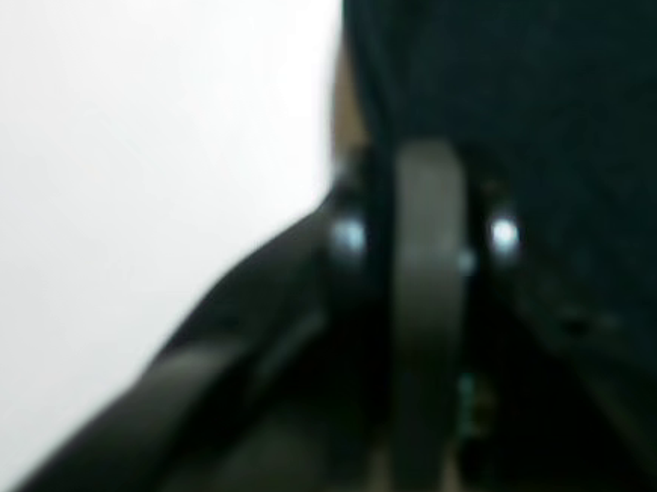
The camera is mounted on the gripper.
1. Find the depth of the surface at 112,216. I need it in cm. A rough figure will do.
The camera is 14 centimetres from the surface at 112,216.
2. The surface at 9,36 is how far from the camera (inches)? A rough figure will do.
Somewhere near 6 inches.
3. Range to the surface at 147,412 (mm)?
70 millimetres from the camera.
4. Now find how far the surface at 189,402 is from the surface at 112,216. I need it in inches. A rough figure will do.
Around 3 inches, point to point.
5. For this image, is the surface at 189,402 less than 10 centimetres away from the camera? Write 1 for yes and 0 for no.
1
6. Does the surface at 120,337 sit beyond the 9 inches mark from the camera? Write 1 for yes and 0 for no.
0
